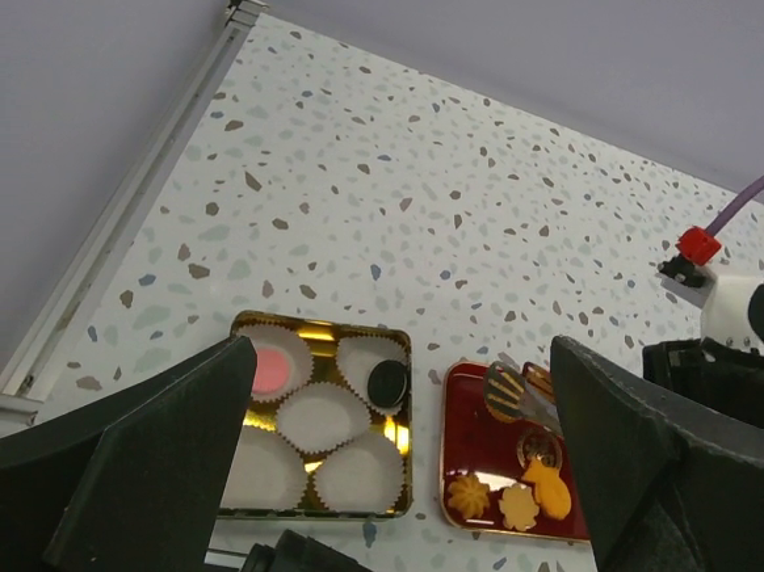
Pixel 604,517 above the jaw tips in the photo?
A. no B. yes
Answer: A. no
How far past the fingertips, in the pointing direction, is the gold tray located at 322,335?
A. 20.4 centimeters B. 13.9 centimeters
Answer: A. 20.4 centimeters
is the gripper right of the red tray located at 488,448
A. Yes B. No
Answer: B. No
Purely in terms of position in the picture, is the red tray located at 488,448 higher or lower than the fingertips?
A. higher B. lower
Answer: B. lower
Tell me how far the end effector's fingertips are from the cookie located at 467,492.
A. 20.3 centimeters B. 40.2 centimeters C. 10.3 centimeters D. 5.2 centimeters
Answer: B. 40.2 centimeters
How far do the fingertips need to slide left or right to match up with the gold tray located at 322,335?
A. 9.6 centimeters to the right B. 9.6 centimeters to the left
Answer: B. 9.6 centimeters to the left
